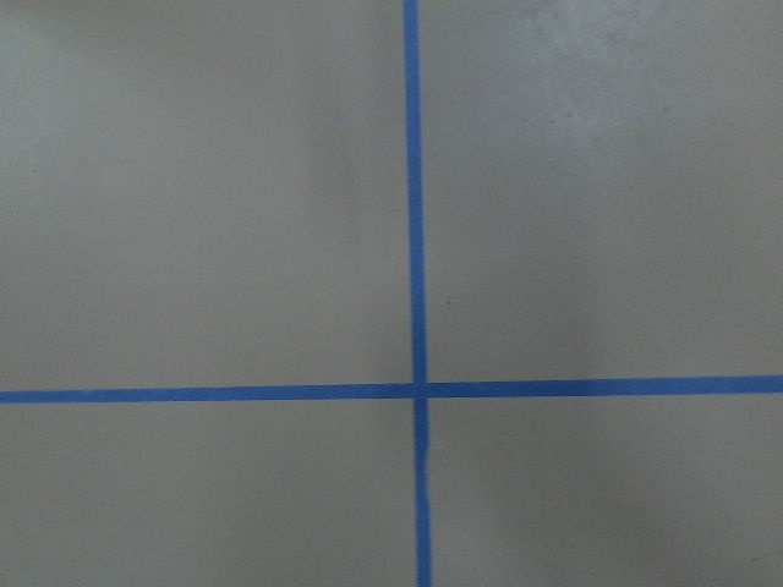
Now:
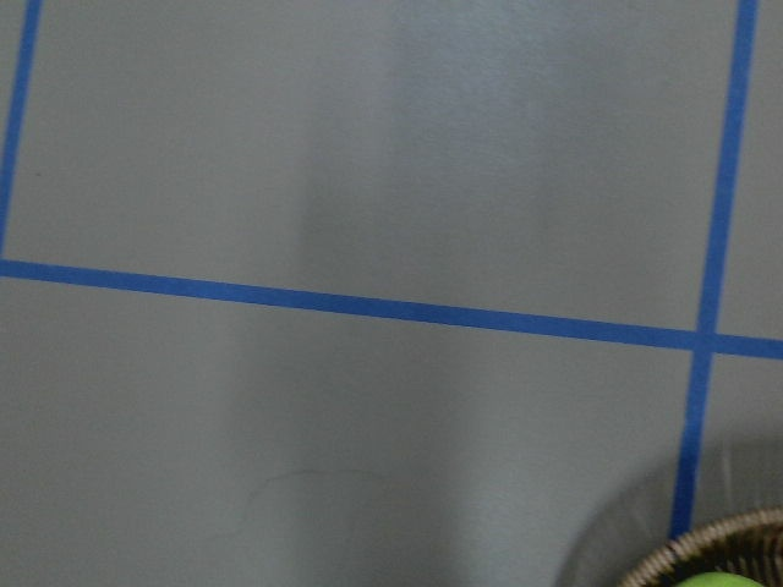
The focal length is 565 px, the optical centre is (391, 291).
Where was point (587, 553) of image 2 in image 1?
out of view
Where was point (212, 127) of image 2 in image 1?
[610, 235]
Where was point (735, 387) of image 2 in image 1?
out of view
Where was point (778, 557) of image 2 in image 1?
out of view
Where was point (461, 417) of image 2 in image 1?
out of view
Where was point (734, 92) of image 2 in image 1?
out of view
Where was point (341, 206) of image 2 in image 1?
[761, 288]
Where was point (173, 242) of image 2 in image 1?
[590, 346]
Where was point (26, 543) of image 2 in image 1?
out of view
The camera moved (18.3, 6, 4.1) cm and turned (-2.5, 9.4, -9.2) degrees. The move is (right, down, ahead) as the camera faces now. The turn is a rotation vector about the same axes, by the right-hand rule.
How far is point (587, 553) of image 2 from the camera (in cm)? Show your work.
Match in image 1: out of view, so can't triangulate
Estimated depth ≈ 29.5 cm
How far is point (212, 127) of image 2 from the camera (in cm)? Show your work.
Match in image 1: (610, 235)
Lens distortion: small
With the camera's turn undone = (610, 235) rotated by (2.5, -9.4, 9.2) degrees = (518, 240)
Parallax in x = 518 − 212 = 306 px
Pixels from centre = 518 − 391 = 127 px
Depth = (focal length × move right − pixels from centre × move ahead) ÷ parallax = (565 × 18.3 − 127 × 4.1) ÷ 306 = (10339.5 − 520.7) ÷ 306 = 9818.8 ÷ 306 = 32.1 cm
